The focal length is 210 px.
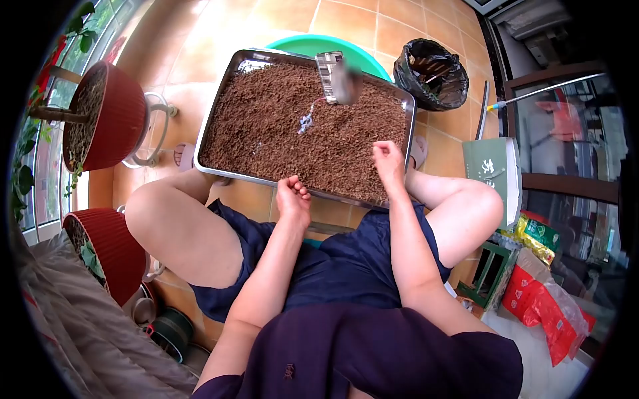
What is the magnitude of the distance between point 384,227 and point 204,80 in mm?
856

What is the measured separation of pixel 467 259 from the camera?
0.872 meters

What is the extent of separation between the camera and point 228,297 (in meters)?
0.320

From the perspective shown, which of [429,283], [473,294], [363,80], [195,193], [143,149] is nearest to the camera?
[429,283]

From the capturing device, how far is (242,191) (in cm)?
70.2

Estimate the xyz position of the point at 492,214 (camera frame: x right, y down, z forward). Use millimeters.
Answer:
(371, 21, 332)

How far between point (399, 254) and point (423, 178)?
0.950ft

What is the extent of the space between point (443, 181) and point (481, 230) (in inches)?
7.36

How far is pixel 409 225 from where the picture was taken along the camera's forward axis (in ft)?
1.266

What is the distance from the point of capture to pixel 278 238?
0.375 m

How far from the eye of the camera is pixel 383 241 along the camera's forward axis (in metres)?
0.440

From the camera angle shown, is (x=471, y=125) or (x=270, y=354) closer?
(x=270, y=354)

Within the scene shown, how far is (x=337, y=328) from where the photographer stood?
240mm

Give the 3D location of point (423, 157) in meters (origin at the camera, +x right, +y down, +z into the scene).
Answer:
(0.416, -0.193, 0.752)

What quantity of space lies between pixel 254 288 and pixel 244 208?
432 mm

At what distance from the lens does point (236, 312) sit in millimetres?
306

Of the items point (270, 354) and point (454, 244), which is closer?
point (270, 354)

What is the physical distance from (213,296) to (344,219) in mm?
557

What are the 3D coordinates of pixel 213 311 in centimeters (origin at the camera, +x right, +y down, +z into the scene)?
(-20.6, 20.2, 31.1)

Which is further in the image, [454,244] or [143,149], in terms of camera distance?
[143,149]

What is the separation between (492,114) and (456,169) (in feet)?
1.906

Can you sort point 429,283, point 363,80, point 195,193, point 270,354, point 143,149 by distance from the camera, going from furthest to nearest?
1. point 143,149
2. point 363,80
3. point 195,193
4. point 429,283
5. point 270,354

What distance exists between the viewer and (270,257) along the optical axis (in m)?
0.360
